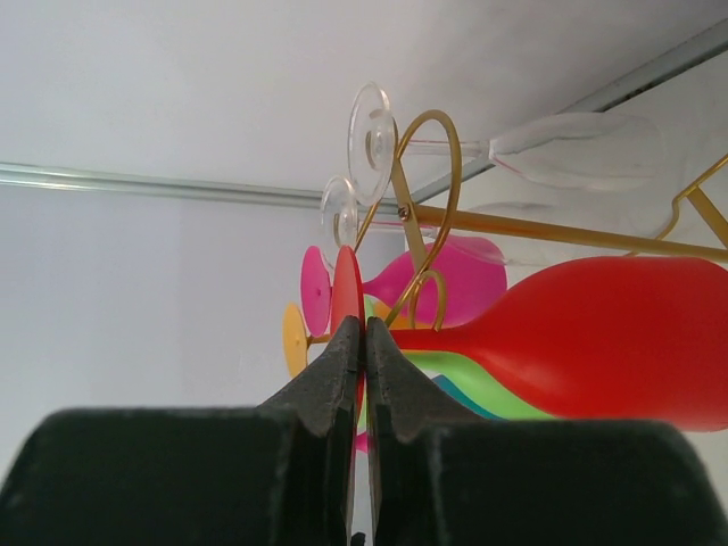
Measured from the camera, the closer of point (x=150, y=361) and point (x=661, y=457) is point (x=661, y=457).
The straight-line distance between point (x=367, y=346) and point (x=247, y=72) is 44.5cm.
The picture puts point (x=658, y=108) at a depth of 44.7cm.
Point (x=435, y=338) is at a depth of 18.2cm.
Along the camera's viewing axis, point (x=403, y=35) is 42.1cm out.
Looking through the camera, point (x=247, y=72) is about 47.2cm away.
